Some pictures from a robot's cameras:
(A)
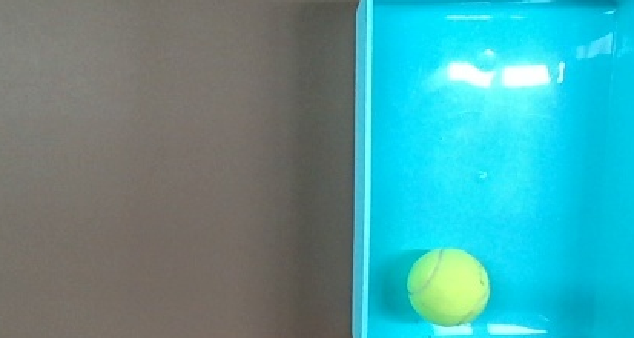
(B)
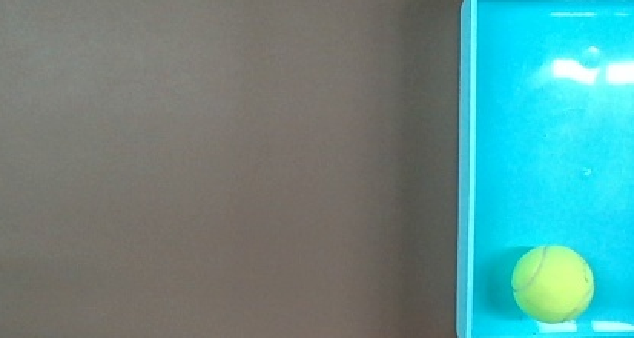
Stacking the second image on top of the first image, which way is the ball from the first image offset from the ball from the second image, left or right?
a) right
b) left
b
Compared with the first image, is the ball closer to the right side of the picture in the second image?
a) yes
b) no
a
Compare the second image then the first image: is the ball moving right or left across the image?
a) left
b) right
a
